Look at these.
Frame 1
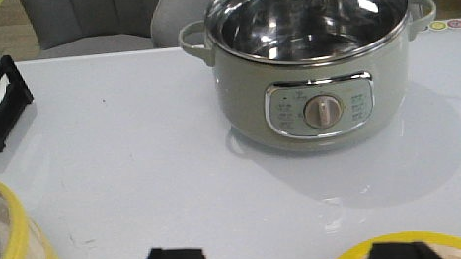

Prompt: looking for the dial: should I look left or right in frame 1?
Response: right

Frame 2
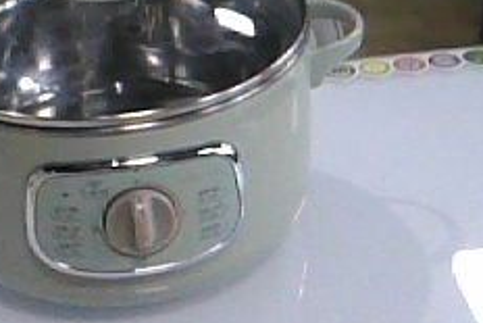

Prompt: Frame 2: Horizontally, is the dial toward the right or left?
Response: left

